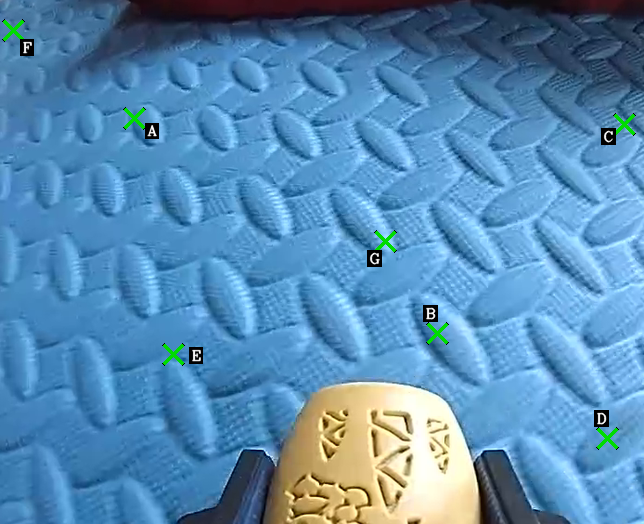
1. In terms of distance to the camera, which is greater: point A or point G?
point A
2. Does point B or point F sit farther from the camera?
point F
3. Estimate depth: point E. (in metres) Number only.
0.152
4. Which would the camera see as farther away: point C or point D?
point C
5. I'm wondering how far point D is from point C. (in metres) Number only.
0.122
